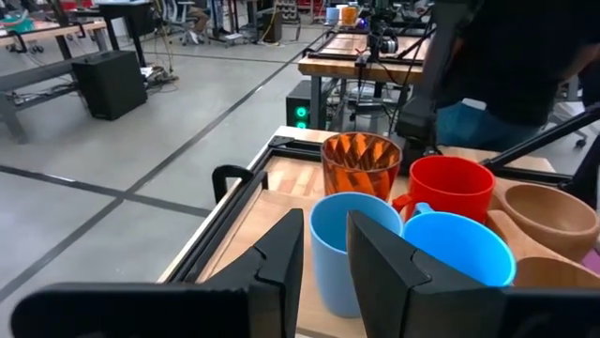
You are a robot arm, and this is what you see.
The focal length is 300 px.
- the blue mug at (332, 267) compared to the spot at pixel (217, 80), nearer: blue mug at (332, 267)
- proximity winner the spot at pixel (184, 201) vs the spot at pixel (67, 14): spot at pixel (184, 201)
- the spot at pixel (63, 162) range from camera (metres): 2.5
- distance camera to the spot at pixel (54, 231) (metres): 1.8
